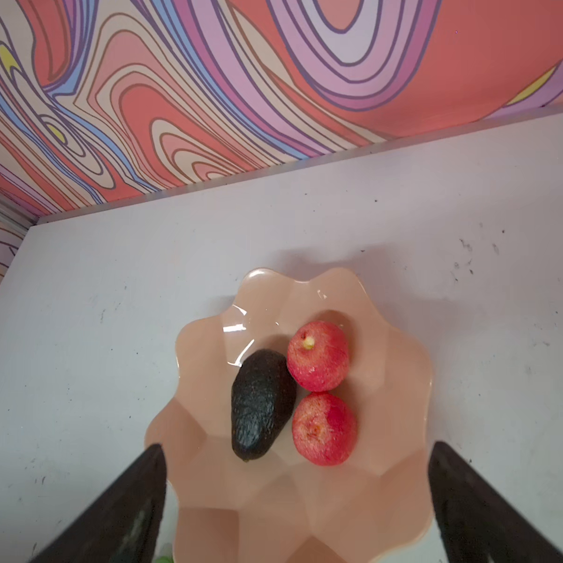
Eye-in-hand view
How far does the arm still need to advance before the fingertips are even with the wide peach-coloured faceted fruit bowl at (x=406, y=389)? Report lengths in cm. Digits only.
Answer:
12.5
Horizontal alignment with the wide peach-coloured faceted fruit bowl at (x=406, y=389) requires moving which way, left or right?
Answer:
right
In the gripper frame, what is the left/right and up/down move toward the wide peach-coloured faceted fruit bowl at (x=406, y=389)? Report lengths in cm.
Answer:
right 9.2; down 9.9
